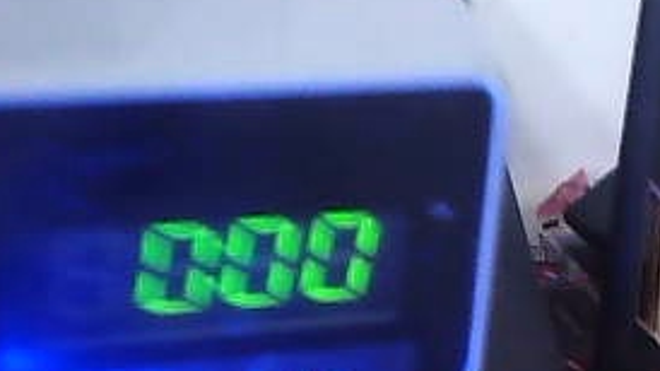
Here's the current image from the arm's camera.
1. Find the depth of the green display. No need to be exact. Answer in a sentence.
It's roughly 6 in from the lens.
